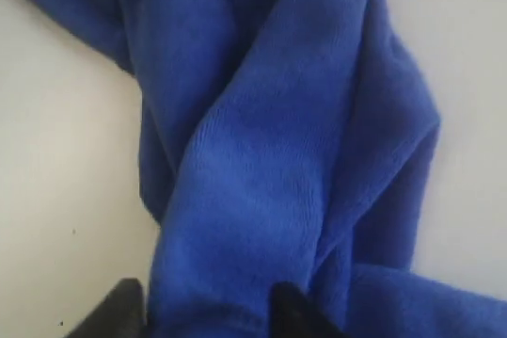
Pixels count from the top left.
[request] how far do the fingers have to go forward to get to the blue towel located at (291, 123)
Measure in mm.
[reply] approximately 61 mm
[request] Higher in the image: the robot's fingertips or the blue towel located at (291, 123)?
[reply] the blue towel located at (291, 123)
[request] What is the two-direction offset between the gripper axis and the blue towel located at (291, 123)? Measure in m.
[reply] 0.032 m right, then 0.037 m up
